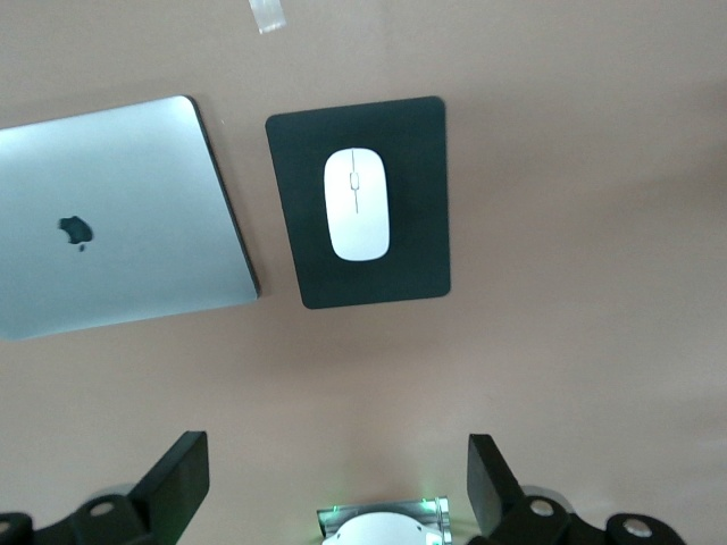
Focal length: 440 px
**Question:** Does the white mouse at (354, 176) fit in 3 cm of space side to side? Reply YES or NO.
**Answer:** NO

